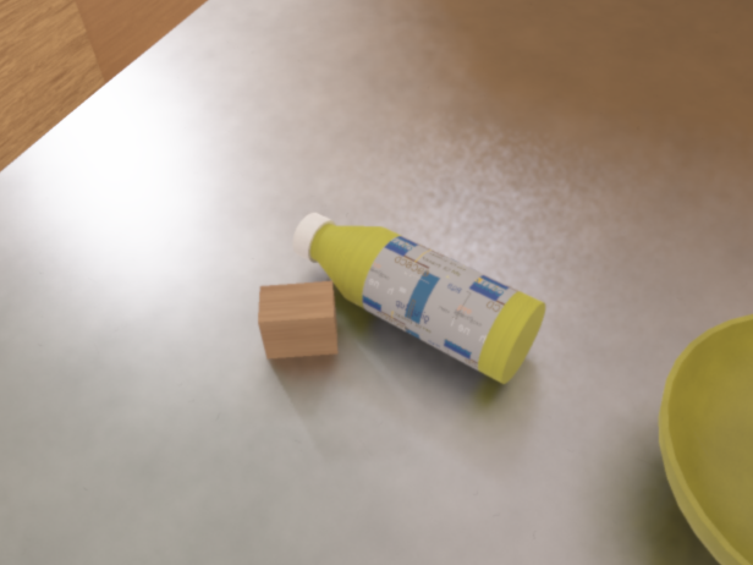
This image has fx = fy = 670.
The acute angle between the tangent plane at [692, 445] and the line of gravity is 51 deg.
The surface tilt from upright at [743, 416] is 57 deg.
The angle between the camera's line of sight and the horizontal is 48 deg.
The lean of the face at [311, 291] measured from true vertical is 90 deg.
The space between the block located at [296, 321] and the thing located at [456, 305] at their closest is 0.5 cm.
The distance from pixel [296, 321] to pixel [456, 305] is 9.1 cm.
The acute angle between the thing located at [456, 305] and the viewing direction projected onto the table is 53 deg.
